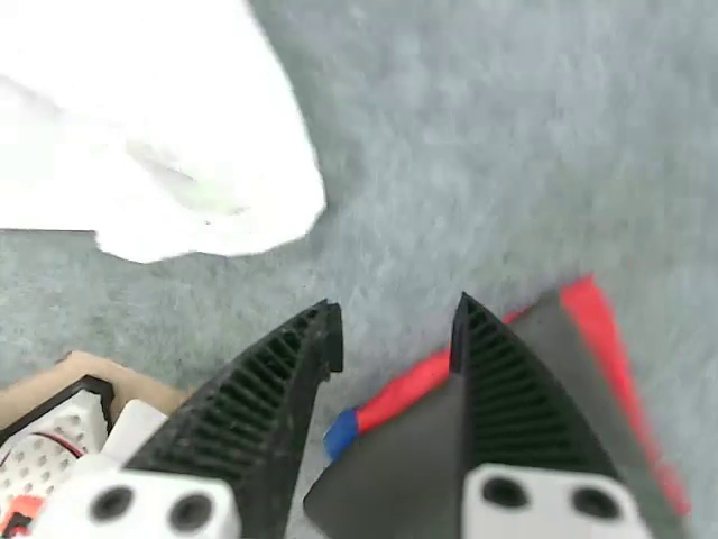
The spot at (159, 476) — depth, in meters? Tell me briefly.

The camera sees the spot at (159, 476) at a depth of 0.080 m.

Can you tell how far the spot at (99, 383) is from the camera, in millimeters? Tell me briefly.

The spot at (99, 383) lies at roughly 254 mm from the camera.

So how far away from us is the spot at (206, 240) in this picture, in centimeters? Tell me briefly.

Along the camera's viewing axis, the spot at (206, 240) is 23.8 cm out.

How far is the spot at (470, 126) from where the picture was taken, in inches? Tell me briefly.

The range from the camera to the spot at (470, 126) is 9.5 in.

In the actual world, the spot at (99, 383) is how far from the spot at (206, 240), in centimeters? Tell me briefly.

Measured point to point, the spot at (99, 383) and the spot at (206, 240) are 9.3 cm apart.

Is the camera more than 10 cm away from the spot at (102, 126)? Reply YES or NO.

YES

